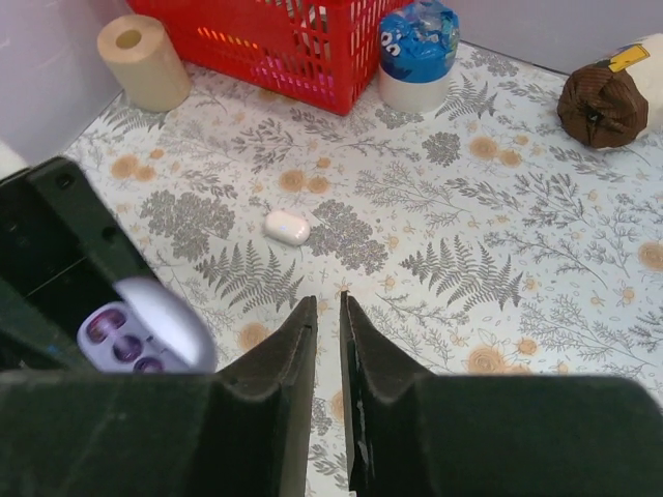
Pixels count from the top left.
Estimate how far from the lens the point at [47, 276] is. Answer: roughly 212 mm
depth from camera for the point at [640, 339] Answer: roughly 480 mm
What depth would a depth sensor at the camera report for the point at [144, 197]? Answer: roughly 626 mm
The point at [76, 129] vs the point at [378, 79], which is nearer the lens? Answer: the point at [378, 79]
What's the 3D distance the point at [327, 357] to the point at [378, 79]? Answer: roughly 428 mm
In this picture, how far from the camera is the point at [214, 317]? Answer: roughly 542 mm
